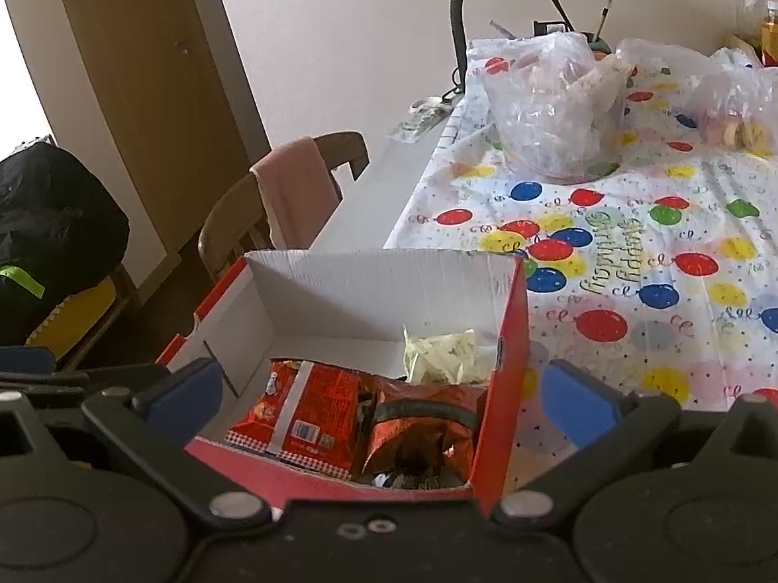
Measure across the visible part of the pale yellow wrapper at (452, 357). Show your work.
Real size ~ 6.6 cm
Edge pixels: (402, 357), (484, 357)
Apparent size = 484 - 402 = 82 px
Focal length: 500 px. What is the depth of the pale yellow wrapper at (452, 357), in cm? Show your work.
Depth = focal length * real size / apparent size = 500 * 6.6 / 82 = 40.2 cm
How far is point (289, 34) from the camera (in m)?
1.122
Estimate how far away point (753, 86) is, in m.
0.509
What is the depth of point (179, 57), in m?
2.226
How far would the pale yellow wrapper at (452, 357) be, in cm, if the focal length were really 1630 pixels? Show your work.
Depth = focal length * real size / apparent size = 1630 * 6.6 / 82 = 131.2 cm
